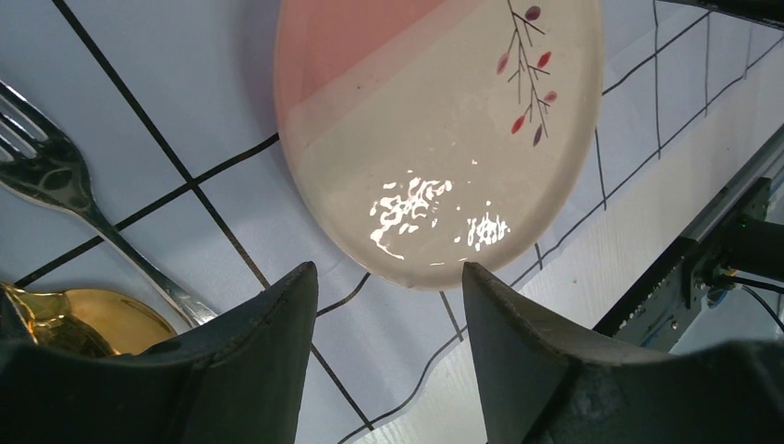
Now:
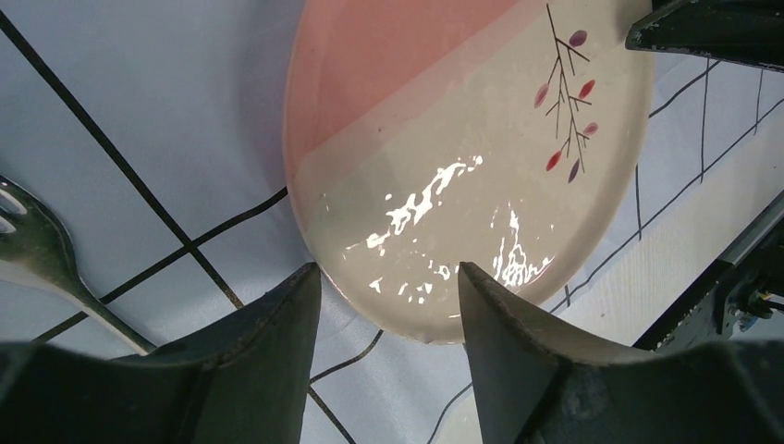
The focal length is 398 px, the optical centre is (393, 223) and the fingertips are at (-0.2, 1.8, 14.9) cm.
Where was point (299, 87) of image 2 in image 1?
[287, 43]
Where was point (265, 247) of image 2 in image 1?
[259, 189]
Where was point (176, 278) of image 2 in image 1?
[180, 214]
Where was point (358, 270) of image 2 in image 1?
[345, 214]
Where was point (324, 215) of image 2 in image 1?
[311, 164]
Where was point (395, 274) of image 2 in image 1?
[377, 222]
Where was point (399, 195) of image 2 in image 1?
[378, 150]
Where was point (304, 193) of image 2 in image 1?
[293, 142]
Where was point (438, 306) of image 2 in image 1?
[418, 255]
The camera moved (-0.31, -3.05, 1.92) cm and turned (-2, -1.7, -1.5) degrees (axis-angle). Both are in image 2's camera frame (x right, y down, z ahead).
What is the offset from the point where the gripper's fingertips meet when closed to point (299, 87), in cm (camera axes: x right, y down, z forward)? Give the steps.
Same point in image 1: (287, 43)
Lens distortion: small
Corrected for the turn = (287, 43) rotated by (2, 1.7, 1.5) degrees = (303, 25)
Disparity in y = 25 - 87 = -62 px
Pixels from centre = 25 - 223 = -198 px
Depth = (focal length * move down - pixels from centre * move ahead) / disparity = (398 * (-3.05) - (-198) * 1.92) / (-62) = (-1213.9 - (-380.16)) / (-62) = -833.74 / (-62) = 13.4 cm
Right of the camera = (x - centre x) * depth / focal length = (299 - 393) * 13.4 / 398 = -3.2 cm
Down from the camera = (y - centre y) * depth / focal length = (87 - 223) * 13.4 / 398 = -4.6 cm
Offset = (right, down, depth) - fingertips = (-3.2, -4.6, 13.4) - (-0.2, 1.8, 14.9) = (-3.0, -6.4, -1.5) cm
If I closed now, would that point be between the fingertips? no
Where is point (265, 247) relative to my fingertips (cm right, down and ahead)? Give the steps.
Same point in image 1: (259, 189)
Lens distortion: small
Corrected for the turn = (259, 189) rotated by (2, 1.7, 1.5) degrees = (273, 172)
Disparity in y = 172 - 247 = -75 px
Pixels from centre = 172 - 223 = -51 px
Depth = (focal length * move down - pixels from centre * move ahead) / disparity = (398 * (-3.05) - (-51) * 1.92) / (-75) = (-1213.9 - (-97.92)) / (-75) = -1115.98 / (-75) = 14.9 cm
Right of the camera = (x - centre x) * depth / focal length = (265 - 393) * 14.9 / 398 = -4.8 cm
Down from the camera = (y - centre y) * depth / focal length = (247 - 223) * 14.9 / 398 = 0.9 cm
Offset = (right, down, depth) - fingertips = (-4.8, 0.9, 14.9) - (-0.2, 1.8, 14.9) = (-4.6, -0.9, 0.0) cm
If I closed now, would that point be between the fingertips? maybe
